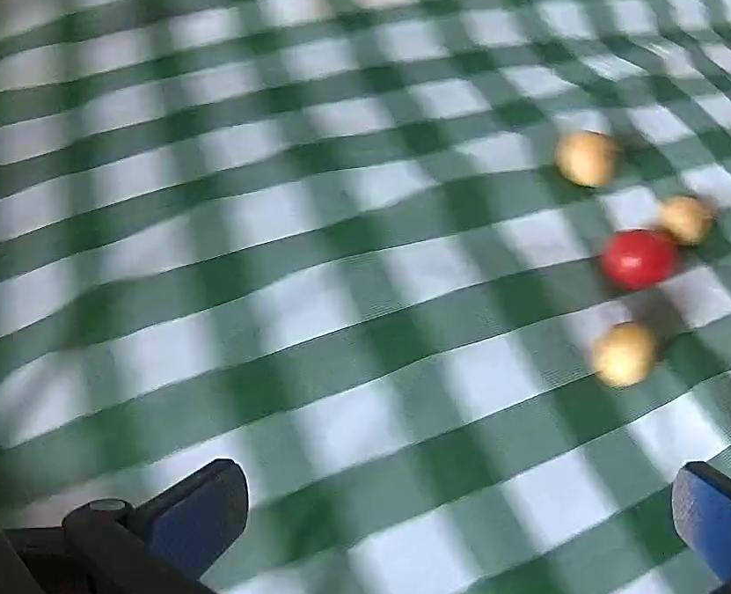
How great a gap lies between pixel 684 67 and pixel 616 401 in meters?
0.28

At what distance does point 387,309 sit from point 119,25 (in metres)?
0.27

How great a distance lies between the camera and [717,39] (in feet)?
1.38

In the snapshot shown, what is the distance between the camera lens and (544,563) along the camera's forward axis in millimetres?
206

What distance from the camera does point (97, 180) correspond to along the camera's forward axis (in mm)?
310

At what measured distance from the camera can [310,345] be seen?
25.7 cm

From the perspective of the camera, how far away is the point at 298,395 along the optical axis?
24.4 centimetres

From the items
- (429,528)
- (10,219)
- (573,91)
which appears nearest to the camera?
(429,528)

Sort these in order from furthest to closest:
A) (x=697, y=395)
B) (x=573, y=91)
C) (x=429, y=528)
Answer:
(x=573, y=91) → (x=697, y=395) → (x=429, y=528)

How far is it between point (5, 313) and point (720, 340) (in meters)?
0.32

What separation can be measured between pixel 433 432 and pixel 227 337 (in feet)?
0.29

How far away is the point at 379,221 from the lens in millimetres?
296

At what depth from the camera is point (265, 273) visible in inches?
10.91

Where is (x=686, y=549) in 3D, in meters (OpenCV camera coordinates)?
(0.115, 0.093, 0.205)

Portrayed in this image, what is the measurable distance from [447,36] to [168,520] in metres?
0.36

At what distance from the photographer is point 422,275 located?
0.917 ft

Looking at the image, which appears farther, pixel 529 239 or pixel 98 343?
pixel 529 239

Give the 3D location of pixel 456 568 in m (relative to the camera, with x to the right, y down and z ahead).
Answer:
(0.029, 0.091, 0.206)

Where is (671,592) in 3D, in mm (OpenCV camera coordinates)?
(105, 105, 195)

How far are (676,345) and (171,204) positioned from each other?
0.787 feet

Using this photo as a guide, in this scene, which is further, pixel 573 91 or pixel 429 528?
pixel 573 91

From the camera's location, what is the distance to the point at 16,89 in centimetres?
34.3

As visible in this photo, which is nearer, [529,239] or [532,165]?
[529,239]
